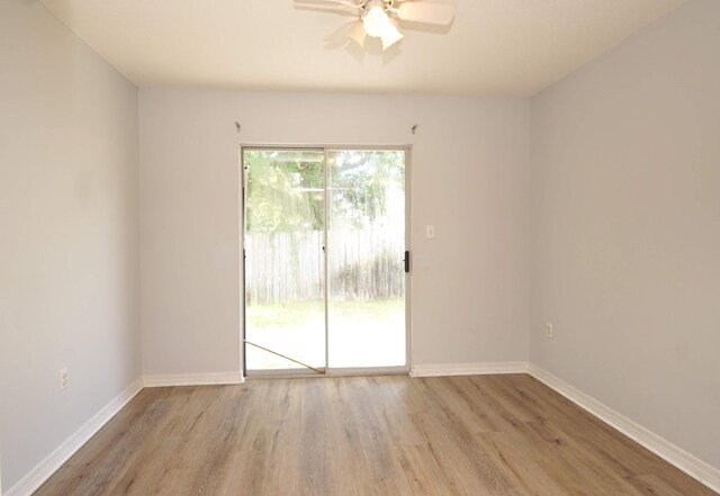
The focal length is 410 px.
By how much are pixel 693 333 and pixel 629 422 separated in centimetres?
77

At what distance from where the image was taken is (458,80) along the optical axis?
3.31 metres

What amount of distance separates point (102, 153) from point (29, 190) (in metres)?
0.85

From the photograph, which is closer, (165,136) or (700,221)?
(700,221)

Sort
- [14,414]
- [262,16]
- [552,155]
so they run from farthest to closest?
[552,155]
[262,16]
[14,414]

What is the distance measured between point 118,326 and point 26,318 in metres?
1.03

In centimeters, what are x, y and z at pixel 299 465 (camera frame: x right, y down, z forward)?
(-33, 120, 226)

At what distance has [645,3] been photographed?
221 cm

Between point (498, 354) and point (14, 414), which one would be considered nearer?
point (14, 414)

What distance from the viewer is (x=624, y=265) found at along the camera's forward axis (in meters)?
2.62

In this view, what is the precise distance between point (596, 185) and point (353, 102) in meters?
2.04

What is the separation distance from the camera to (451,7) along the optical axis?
6.24 feet

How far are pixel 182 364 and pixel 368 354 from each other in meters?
1.61

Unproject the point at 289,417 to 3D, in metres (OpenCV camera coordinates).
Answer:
(-0.49, 1.18, 2.84)

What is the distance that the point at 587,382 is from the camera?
2.97 metres

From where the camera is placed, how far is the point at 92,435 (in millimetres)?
2605

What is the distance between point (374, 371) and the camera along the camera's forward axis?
3.71m

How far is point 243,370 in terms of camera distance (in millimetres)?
3598

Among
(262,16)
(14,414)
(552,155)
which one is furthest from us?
(552,155)

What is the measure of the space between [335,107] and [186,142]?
4.29 ft

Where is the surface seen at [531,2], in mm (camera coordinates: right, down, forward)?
(929, -1329, 2209)

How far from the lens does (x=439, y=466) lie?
2240 millimetres
